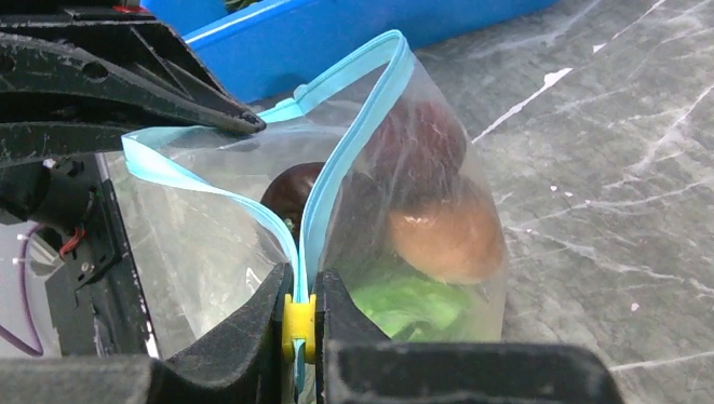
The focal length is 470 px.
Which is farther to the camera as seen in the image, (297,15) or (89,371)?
(297,15)

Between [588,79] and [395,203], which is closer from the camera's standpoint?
[395,203]

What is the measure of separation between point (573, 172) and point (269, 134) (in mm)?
226

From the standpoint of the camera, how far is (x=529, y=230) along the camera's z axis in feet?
1.11

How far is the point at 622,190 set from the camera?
0.33 metres

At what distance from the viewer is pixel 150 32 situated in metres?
0.23

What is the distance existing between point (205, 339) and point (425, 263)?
124 millimetres

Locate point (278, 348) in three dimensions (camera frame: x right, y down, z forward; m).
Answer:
(-0.014, 0.025, 0.079)

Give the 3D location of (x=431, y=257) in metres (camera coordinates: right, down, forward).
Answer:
(0.031, 0.023, 0.196)

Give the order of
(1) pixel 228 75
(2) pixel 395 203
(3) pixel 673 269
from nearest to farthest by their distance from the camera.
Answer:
(2) pixel 395 203 → (3) pixel 673 269 → (1) pixel 228 75

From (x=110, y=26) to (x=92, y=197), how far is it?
0.38 metres

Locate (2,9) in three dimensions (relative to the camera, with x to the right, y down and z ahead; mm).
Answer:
(-144, -78, 182)

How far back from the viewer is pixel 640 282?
303 millimetres

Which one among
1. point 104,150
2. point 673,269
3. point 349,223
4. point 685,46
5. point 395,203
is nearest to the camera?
point 349,223

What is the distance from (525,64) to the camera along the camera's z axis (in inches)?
15.26

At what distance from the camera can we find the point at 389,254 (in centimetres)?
17.9

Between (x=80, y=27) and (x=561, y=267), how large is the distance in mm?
310

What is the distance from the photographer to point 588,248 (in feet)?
1.05

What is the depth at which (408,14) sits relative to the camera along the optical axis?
0.38m

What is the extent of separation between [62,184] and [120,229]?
79 millimetres

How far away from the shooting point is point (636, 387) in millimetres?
283

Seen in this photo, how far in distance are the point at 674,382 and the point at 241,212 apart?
273mm
